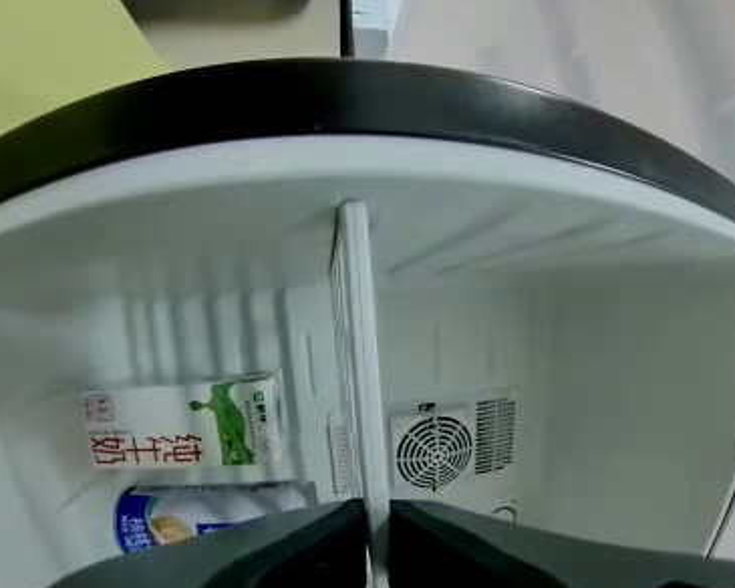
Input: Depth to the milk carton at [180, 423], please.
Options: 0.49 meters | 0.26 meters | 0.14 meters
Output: 0.14 meters
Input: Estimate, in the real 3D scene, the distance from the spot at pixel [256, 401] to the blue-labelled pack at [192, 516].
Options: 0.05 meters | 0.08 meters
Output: 0.08 meters
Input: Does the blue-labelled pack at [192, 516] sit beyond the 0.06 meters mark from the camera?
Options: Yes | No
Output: Yes
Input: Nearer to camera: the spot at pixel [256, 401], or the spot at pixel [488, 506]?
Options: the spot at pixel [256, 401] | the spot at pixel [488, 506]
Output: the spot at pixel [256, 401]
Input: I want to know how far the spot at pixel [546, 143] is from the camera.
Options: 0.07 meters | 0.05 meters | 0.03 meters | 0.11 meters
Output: 0.07 meters
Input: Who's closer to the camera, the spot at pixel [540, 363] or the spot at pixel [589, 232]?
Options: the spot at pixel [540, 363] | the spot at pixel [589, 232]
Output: the spot at pixel [589, 232]
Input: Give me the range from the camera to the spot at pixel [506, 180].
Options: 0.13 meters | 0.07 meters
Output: 0.07 meters
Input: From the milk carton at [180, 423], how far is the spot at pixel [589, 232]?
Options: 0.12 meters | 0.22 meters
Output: 0.22 meters
